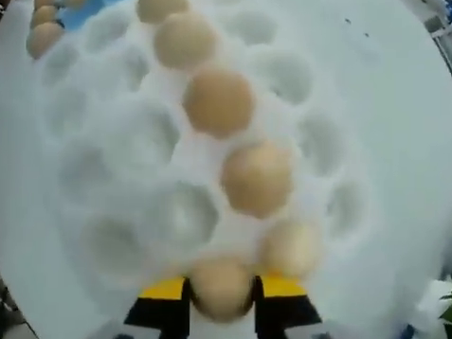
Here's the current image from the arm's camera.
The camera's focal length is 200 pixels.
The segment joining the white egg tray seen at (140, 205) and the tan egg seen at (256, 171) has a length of 0.07 metres.
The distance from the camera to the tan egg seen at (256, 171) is 0.10 metres.
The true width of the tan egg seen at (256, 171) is 0.04 metres.
